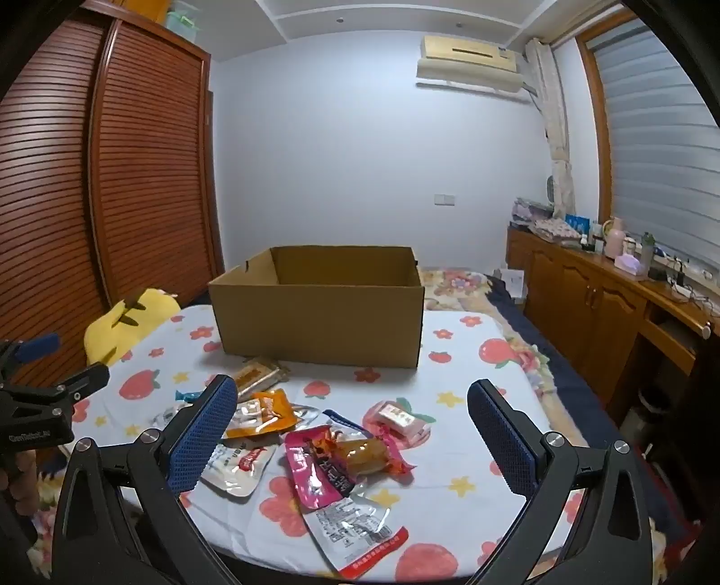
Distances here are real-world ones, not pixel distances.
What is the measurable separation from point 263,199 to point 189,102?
1241 millimetres

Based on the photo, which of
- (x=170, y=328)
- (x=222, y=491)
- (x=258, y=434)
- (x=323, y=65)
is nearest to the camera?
(x=222, y=491)

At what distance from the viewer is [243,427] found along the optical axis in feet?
0.797

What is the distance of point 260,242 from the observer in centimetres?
229.4

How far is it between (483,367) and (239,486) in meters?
0.344

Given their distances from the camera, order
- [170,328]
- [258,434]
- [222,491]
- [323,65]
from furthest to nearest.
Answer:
[323,65] → [170,328] → [258,434] → [222,491]

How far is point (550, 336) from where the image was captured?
145.1 centimetres

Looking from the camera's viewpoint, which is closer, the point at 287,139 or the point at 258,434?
the point at 258,434

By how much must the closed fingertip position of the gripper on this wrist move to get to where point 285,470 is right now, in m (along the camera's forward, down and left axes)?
(0.094, 0.128, 0.066)

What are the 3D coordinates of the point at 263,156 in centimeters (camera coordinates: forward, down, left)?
(199.6, -117.0, 74.0)

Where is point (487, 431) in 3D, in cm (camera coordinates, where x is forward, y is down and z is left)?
(8.2, 4.8, -4.8)

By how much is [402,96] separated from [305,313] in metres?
2.156

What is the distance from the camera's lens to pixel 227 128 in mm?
1899

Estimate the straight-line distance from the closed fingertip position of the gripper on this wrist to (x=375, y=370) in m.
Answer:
0.254

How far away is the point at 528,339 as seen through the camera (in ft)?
2.849

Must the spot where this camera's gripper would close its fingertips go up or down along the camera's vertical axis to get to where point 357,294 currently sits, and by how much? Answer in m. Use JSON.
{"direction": "up", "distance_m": 0.041}

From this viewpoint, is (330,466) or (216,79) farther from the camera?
(216,79)

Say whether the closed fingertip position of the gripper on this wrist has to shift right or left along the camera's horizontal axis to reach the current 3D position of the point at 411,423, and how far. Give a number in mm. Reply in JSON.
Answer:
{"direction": "right", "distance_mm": 59}

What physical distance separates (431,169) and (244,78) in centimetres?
181.9

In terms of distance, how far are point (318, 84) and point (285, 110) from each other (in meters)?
0.342

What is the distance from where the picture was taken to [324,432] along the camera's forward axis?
9.36 inches

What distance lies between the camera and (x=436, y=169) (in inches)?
76.59

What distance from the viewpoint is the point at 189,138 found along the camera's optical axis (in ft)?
3.241

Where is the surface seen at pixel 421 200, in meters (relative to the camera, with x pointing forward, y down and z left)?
(2.058, -0.775, -0.540)

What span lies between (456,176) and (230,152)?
1.902 meters

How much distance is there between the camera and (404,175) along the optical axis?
1993mm

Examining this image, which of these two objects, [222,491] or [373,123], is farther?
[373,123]
